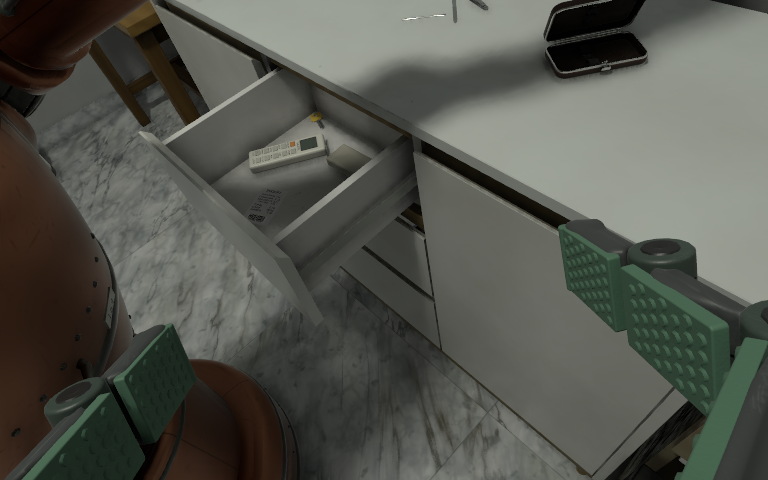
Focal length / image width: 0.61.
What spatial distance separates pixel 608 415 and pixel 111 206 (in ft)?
5.824

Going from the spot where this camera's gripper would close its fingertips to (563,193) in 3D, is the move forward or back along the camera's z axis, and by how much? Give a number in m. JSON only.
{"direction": "forward", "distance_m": 0.287}

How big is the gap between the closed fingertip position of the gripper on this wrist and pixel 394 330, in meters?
1.135

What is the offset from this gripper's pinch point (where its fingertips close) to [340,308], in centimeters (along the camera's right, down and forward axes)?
(-11.9, 17.2, 118.1)

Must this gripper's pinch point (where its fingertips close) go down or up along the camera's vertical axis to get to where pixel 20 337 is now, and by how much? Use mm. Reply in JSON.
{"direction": "down", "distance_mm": 55}

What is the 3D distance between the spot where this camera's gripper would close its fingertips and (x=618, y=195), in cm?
36.1

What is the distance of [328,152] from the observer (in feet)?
2.688

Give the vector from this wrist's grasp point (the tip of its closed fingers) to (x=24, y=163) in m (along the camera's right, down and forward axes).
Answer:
(-0.301, -0.088, 0.234)

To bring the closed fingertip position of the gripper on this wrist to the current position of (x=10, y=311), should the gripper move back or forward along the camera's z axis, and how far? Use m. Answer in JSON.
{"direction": "forward", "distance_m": 0.195}

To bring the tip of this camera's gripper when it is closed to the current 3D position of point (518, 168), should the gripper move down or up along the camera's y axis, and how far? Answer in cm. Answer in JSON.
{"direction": "up", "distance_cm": 9.6}

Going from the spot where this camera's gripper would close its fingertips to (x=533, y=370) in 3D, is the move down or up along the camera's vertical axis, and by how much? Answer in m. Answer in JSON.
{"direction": "down", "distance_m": 0.190}

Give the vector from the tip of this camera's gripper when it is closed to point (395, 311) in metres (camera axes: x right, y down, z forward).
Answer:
(0.033, 0.153, 0.996)

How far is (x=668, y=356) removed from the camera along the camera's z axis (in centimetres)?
10.9

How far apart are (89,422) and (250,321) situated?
130.4cm

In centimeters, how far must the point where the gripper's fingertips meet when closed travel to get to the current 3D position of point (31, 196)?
37.2

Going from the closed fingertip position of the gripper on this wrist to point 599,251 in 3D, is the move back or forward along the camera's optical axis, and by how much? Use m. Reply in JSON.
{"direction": "back", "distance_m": 0.034}

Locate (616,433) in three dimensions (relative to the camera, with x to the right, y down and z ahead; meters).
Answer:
(0.342, 0.285, 0.696)

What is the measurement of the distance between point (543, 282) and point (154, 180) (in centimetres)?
167.6

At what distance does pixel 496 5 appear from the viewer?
2.229 ft

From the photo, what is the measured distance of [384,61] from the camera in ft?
2.097
